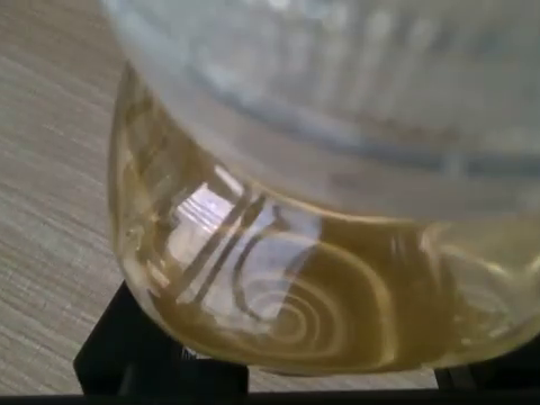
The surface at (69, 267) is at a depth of 6.8 inches.
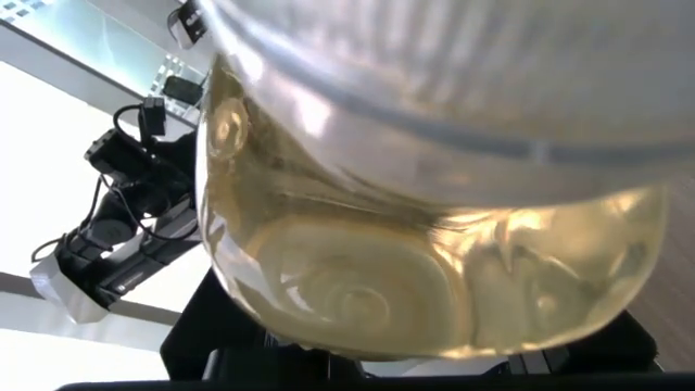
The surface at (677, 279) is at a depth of 11.4 inches.
